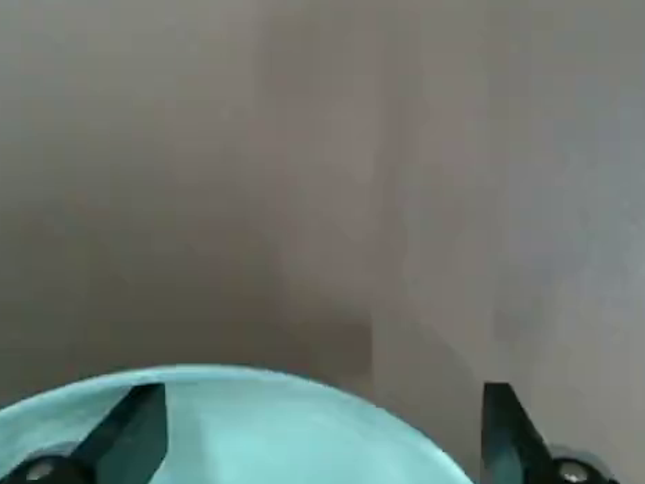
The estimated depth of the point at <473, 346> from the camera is 0.175 m.
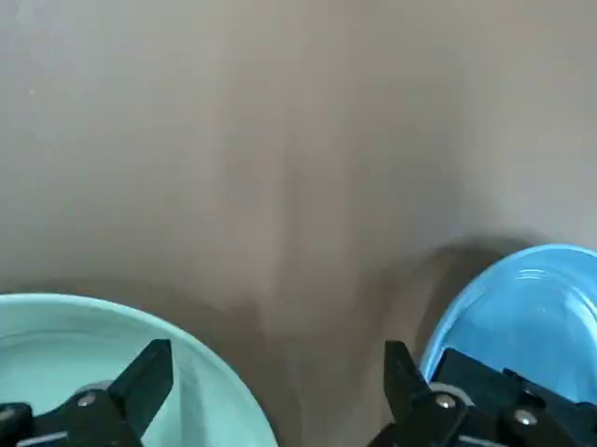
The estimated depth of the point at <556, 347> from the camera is 0.224 m.
